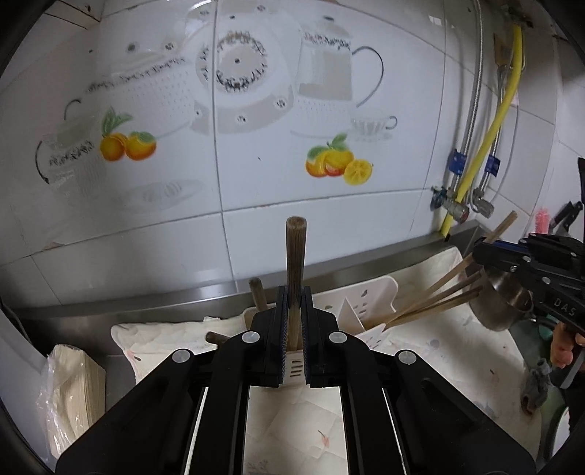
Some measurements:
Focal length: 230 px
From the viewpoint of this photo, the white quilted cloth near (449,347) is 32 cm away.
In the real scene, the white quilted cloth near (449,347) and the point at (338,354) are separated by 41 cm, point to point.
The straight-line distance between the white slotted utensil holder near (369,296) and the point at (257,226) is 18 cm.
Looking through the camera, the point at (257,226) is about 27 cm away.
Looking at the white slotted utensil holder near (369,296) and the point at (104,200), the camera sits closer to the point at (104,200).
Measured from the camera, the closer of the point at (454,342) and the point at (366,282) is the point at (366,282).
The depth of the point at (338,354) is 7 cm.
Of the point at (352,327) and the point at (388,204), the more remote from the camera is the point at (388,204).
